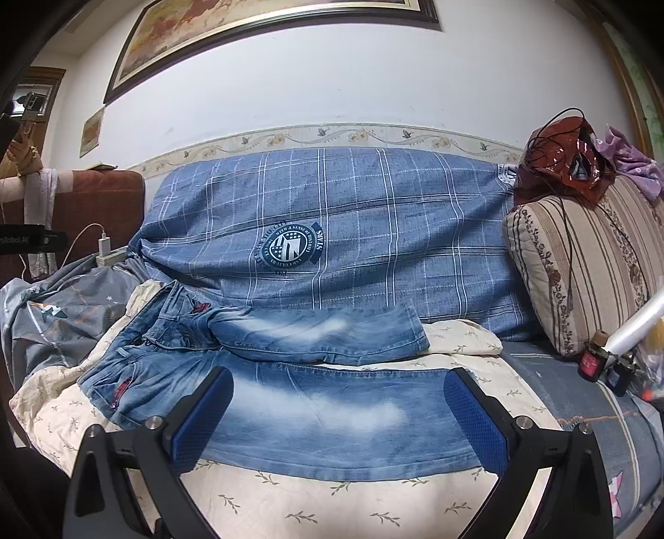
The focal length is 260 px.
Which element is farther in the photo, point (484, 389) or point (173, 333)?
point (173, 333)

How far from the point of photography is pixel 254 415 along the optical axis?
0.852 ft

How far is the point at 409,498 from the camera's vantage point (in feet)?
0.549

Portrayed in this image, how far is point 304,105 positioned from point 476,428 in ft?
3.342

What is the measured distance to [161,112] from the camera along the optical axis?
0.779m

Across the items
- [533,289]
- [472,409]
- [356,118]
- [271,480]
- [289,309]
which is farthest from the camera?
[356,118]

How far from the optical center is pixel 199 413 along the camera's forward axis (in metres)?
0.075

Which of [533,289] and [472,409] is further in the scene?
[533,289]

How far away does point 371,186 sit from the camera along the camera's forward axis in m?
0.559

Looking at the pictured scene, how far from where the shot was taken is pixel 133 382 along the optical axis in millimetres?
249

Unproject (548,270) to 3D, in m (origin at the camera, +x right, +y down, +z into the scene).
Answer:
(0.374, -0.040, 0.336)

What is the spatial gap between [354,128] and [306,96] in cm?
23.1

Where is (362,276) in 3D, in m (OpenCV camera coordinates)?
(0.053, -0.034, 0.528)

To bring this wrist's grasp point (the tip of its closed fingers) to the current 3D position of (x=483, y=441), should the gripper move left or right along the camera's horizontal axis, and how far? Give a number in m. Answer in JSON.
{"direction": "right", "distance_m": 0.051}

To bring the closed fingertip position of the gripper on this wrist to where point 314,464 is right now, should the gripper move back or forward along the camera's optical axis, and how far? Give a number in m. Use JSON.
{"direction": "forward", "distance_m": 0.069}

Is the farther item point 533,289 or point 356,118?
point 356,118

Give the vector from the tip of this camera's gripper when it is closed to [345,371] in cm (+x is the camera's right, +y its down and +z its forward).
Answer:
(1.1, 7.6, 22.1)

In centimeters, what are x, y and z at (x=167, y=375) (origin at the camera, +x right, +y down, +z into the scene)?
(-24.5, 12.0, 29.6)

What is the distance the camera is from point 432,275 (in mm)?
522

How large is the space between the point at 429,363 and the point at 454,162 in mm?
509

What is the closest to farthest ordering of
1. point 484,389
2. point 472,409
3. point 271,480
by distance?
point 472,409 < point 271,480 < point 484,389

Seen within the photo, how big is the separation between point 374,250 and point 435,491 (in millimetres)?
455

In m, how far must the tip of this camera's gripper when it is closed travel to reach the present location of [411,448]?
0.160

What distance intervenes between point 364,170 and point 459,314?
39.9cm

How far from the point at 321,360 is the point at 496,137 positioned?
0.997 metres

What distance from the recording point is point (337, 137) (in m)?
0.775

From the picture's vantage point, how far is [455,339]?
0.400m
